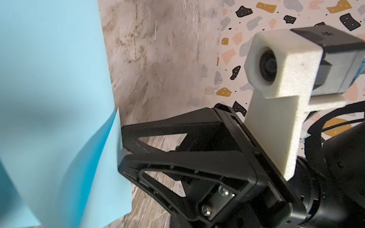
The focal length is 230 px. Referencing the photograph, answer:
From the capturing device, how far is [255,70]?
16.5cm

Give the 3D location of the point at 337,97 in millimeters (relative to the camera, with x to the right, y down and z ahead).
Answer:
(84, -10, 164)

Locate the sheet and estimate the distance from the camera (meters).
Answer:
[6,39], 0.071 meters

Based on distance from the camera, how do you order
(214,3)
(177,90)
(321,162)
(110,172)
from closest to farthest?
(110,172) < (321,162) < (177,90) < (214,3)

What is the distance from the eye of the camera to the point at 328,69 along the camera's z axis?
5.88 inches

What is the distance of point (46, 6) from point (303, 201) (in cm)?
21.3

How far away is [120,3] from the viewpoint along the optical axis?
6.01 inches

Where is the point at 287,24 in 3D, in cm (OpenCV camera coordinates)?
(27.3, -23.5, 73.9)

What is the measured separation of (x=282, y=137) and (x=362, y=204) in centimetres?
7.8

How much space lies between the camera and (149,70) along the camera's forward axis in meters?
0.221

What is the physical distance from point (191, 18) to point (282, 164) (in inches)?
9.64

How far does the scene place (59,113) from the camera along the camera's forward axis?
0.103 meters

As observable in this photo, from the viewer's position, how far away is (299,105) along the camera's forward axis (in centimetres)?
15.6

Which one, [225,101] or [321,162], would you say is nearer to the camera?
[321,162]

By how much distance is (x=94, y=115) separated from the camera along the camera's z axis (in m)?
0.133

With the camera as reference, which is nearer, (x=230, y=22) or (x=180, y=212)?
(x=180, y=212)

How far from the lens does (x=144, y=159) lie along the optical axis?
0.510 ft

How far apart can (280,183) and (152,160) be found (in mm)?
82
